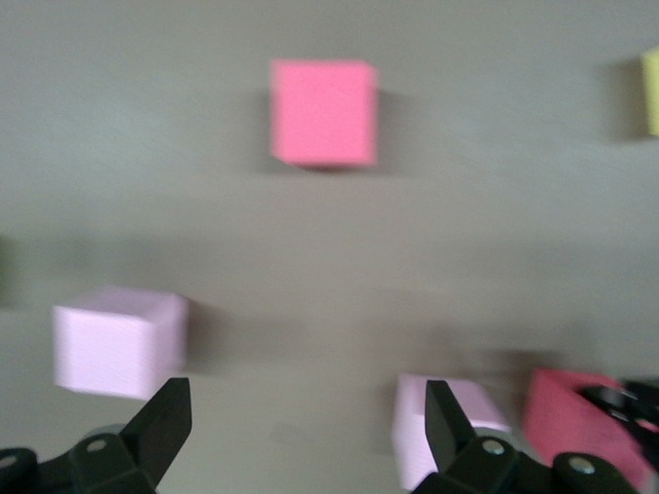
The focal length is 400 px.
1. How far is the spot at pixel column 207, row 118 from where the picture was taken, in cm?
30.8
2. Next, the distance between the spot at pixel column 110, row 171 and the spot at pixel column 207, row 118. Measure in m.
0.090
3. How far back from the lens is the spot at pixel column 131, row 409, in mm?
351
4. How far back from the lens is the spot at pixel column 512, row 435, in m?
0.341
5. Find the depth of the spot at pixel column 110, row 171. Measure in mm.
317
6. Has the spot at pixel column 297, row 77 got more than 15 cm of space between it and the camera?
yep
